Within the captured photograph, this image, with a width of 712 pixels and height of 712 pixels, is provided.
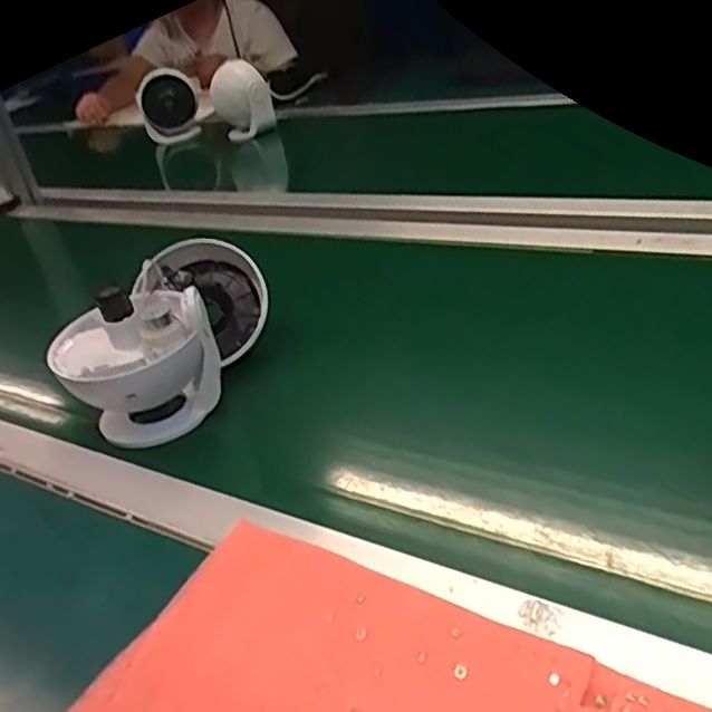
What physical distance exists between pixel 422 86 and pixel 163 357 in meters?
1.188

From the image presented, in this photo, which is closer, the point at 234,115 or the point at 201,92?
the point at 234,115

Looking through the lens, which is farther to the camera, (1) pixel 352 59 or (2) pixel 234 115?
(1) pixel 352 59

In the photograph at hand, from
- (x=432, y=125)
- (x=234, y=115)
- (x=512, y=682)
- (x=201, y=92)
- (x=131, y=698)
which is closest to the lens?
(x=512, y=682)

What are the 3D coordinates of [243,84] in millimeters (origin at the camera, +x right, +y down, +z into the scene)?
(-194, -470, 1251)

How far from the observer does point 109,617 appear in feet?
1.846

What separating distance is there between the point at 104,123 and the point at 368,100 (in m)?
0.561

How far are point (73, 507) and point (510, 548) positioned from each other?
11.76 inches

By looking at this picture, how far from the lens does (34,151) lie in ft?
3.708

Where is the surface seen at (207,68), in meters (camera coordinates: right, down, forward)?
(-0.319, -0.614, 1.546)

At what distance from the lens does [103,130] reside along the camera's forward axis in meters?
1.503

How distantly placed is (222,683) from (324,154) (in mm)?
1225

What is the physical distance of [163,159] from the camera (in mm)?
1384

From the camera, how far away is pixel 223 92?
49.93 inches

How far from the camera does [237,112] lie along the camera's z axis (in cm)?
125.9

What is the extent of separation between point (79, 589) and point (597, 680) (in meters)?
0.380

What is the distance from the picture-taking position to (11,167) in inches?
42.18

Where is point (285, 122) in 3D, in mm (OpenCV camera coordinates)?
(-130, -430, 1330)

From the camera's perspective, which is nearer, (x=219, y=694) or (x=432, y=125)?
(x=219, y=694)

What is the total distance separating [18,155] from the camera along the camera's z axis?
1.081 meters

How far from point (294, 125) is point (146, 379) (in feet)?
3.131

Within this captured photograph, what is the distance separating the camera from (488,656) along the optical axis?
0.331 m

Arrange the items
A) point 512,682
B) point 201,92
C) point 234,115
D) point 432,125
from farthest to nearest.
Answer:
1. point 432,125
2. point 201,92
3. point 234,115
4. point 512,682
